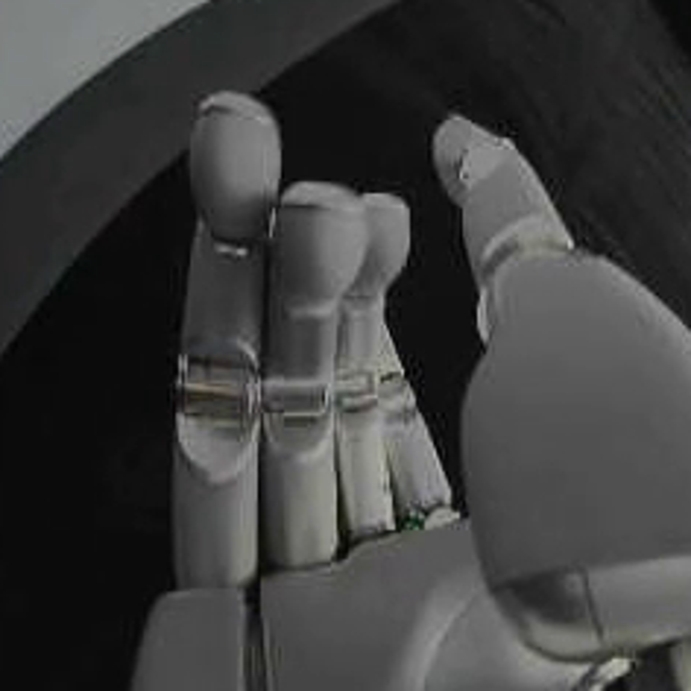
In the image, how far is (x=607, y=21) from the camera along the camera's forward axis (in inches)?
48.32

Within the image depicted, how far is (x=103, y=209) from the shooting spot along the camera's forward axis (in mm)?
242

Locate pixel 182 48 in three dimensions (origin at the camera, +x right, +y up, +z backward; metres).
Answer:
(-0.104, 0.134, -0.204)

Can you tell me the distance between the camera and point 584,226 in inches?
34.36

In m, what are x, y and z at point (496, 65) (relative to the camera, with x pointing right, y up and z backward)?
(0.381, 0.609, -0.900)

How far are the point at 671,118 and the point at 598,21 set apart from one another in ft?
1.685

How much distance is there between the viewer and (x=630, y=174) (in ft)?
3.289

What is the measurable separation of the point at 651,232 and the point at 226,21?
4.226ft

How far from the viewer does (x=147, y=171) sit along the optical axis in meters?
0.261

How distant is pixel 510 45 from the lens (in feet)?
3.093

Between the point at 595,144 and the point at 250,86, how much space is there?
3.683 ft

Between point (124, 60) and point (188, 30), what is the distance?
4.3 centimetres

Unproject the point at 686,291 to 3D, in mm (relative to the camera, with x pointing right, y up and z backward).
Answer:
(1121, 125, -974)

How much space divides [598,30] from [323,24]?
1560mm

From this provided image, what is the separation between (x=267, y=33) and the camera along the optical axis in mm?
261

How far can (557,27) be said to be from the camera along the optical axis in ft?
3.449

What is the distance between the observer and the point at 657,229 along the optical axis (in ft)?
3.238
